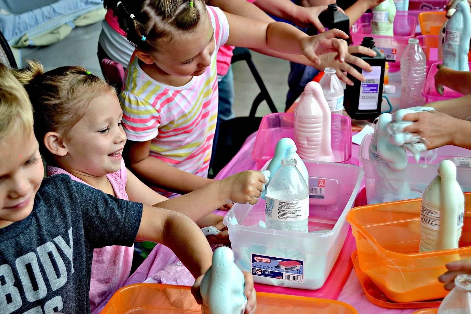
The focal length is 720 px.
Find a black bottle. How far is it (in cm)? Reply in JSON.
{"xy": [368, 89], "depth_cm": 219.2}
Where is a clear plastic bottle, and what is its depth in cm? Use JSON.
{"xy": [288, 199], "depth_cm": 154.5}
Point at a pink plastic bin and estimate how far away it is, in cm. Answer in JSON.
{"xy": [286, 130], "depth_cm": 209.2}
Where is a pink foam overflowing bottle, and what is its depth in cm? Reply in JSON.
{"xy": [313, 125], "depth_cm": 191.4}
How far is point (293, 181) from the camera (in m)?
1.56
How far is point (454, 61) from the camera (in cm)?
228.5
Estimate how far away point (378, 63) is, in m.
2.15
